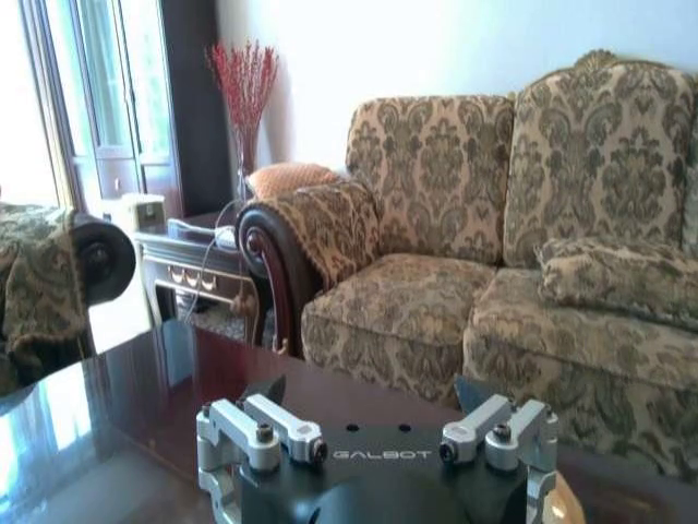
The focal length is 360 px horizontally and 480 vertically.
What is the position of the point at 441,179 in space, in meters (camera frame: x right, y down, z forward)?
(0.380, -0.276, 1.497)

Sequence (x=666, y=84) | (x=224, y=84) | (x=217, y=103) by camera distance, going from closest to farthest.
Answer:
(x=666, y=84) → (x=224, y=84) → (x=217, y=103)

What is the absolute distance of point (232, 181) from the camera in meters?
2.593

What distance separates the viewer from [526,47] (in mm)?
1549

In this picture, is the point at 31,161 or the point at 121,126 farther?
the point at 31,161

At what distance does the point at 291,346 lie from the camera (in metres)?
1.256

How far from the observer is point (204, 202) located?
2407mm

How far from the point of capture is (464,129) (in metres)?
1.457

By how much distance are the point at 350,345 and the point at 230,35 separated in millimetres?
2013

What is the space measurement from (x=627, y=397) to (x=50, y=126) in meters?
3.856

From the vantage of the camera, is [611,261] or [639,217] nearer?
[611,261]

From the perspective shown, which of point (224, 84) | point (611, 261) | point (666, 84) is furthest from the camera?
point (224, 84)

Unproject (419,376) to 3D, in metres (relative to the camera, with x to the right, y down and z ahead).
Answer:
(0.187, 0.226, 0.975)

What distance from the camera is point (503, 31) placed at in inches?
62.27

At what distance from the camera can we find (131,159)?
2.464 metres

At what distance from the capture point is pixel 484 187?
1423 millimetres

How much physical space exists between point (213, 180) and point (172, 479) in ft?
7.243

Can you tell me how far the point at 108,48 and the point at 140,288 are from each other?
144.2cm

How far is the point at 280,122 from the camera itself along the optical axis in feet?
7.475

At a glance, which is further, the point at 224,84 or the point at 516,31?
the point at 224,84

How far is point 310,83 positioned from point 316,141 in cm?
25.5

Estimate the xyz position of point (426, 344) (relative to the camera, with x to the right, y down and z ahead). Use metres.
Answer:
(0.205, 0.158, 0.959)

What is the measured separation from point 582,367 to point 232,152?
7.779ft
